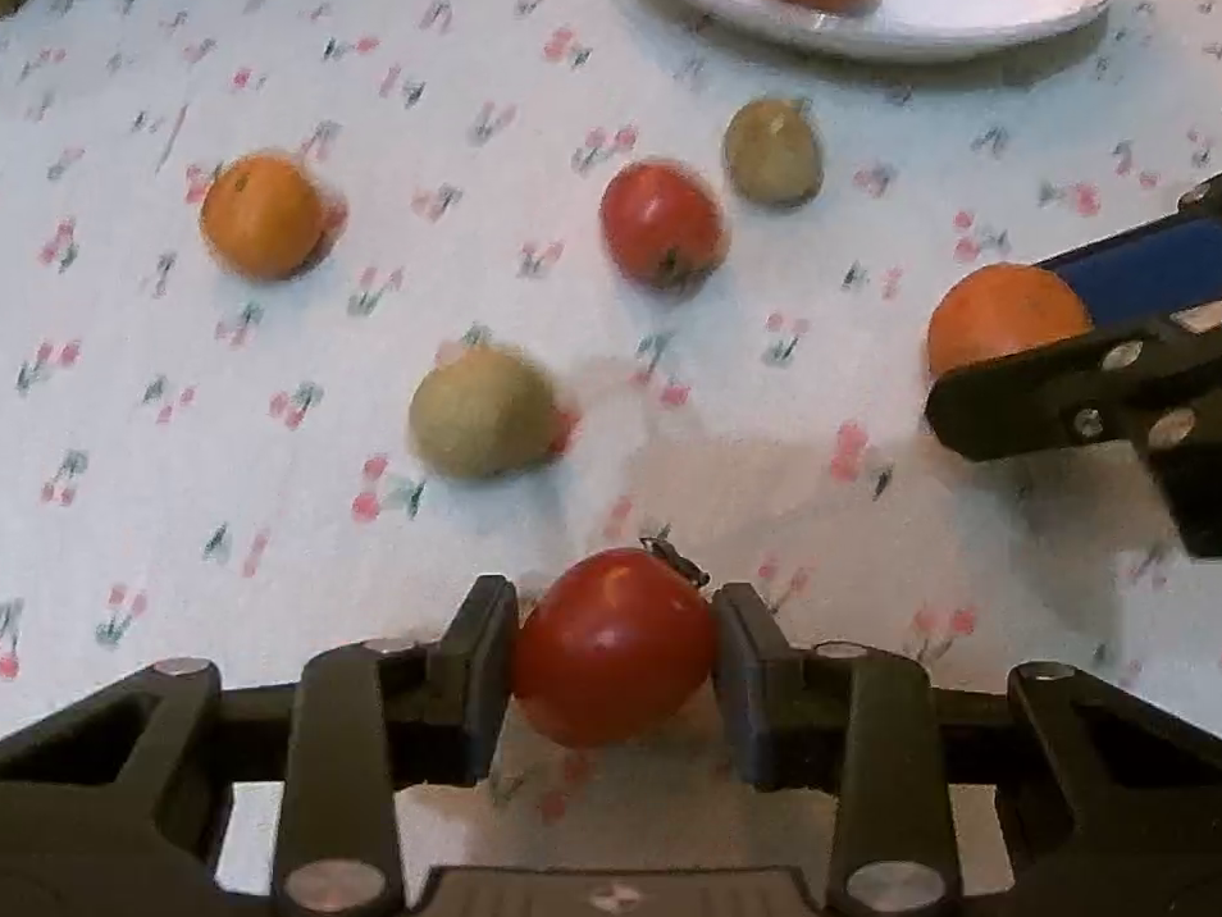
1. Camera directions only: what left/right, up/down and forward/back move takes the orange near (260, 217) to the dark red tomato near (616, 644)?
Right 8.3 centimetres, down 7.5 centimetres, back 7.8 centimetres.
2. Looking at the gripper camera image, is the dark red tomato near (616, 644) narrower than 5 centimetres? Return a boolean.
True
